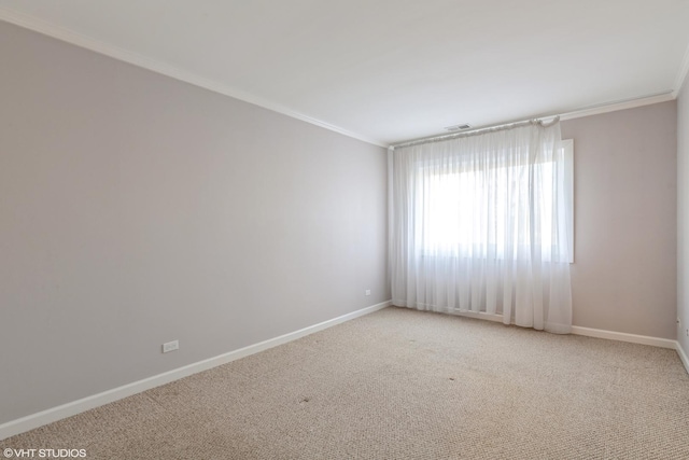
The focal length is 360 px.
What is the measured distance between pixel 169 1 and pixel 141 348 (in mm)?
2520

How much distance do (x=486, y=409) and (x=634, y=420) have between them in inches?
36.8

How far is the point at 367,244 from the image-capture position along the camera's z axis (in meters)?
5.41

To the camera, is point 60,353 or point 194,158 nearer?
point 60,353

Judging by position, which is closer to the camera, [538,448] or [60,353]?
[538,448]

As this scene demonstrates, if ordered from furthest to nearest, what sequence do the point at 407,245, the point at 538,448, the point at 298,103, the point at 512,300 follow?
the point at 407,245 → the point at 512,300 → the point at 298,103 → the point at 538,448

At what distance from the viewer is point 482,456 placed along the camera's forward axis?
2012mm

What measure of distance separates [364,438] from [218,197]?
2424mm

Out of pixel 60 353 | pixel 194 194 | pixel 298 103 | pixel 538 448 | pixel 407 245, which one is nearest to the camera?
pixel 538 448

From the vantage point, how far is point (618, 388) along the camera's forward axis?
9.34ft

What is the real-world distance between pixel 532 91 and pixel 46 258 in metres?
4.37

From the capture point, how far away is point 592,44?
8.78ft

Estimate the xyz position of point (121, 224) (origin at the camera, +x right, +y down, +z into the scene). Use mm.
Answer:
(-1737, -42, 2777)

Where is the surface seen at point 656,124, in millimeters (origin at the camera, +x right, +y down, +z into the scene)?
(3311, -1121, 3795)

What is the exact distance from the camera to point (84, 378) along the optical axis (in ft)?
8.46

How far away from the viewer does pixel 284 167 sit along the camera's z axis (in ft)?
13.5

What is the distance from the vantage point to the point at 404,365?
335 cm

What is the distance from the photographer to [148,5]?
2207 millimetres

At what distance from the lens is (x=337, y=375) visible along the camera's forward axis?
10.3 ft

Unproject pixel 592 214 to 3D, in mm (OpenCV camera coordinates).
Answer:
(2885, -175, 4152)

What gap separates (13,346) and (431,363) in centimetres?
319

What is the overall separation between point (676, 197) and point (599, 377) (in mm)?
2119

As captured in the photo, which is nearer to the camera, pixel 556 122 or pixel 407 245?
pixel 556 122
